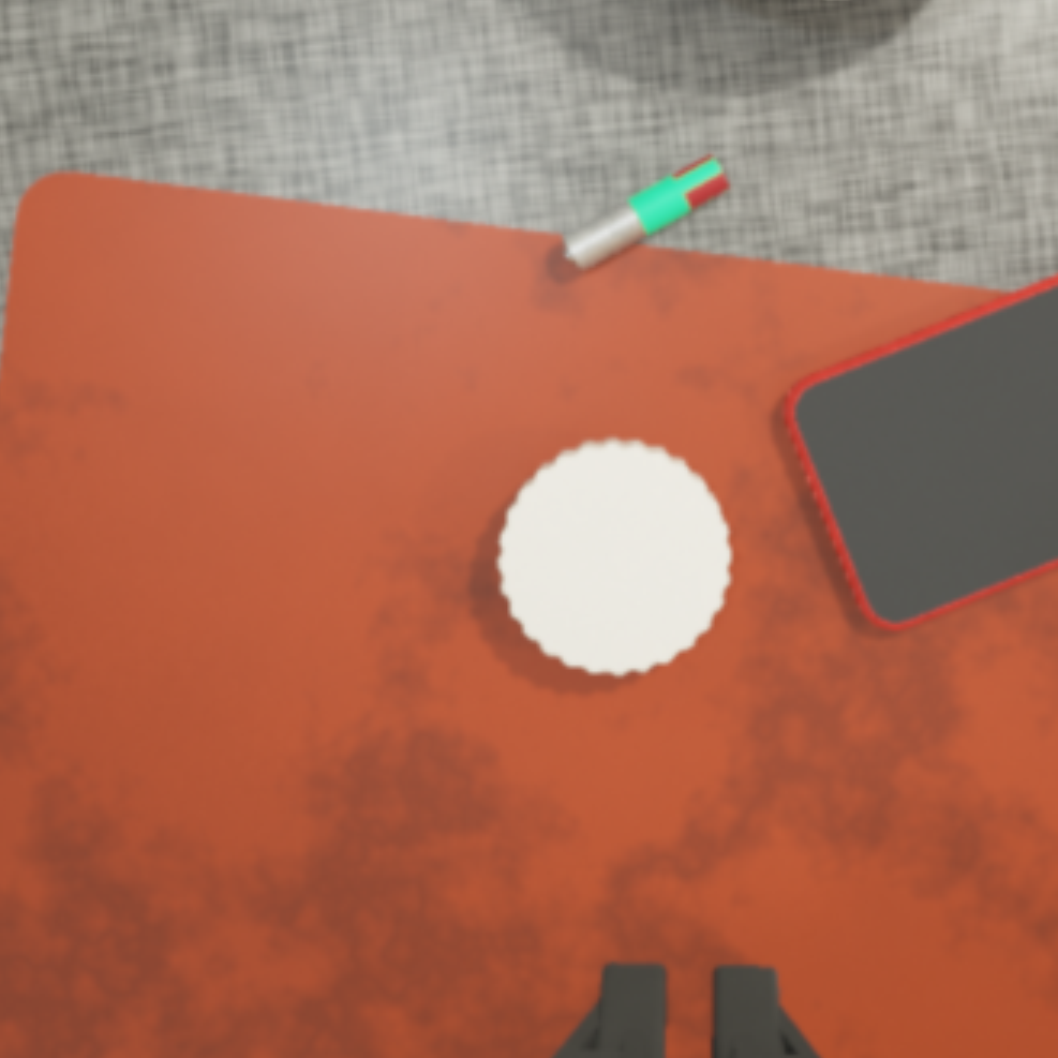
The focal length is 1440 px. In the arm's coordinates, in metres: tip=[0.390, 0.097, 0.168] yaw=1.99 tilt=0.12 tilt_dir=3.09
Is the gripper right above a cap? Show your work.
Cap: pixel (615, 557)
Where the gripper would land: (646, 591)
Gap right in the image: about -0.007 m
Gap up in the image: about 0.009 m
Image right, in the arm's axes = (cos(yaw), sin(yaw)) = (cos(1.99), sin(1.99)) = (-0.407, 0.913)
Image up, in the arm's axes = (-sin(yaw), cos(yaw)) = (-0.913, -0.407)
Move = gap right * image right + gap up * image up = -0.007 * (-0.407, 0.913) + 0.009 * (-0.913, -0.407) = (-0.005, -0.010) m
Target = tip + move = (0.390, 0.097) + (-0.005, -0.010) = (0.385, 0.087) m
Distance to move = sqrt((-0.005)^2 + (-0.010)^2) = 0.011 m
Lined up (within 0.02 m)? 0.011 < 0.02, so yes
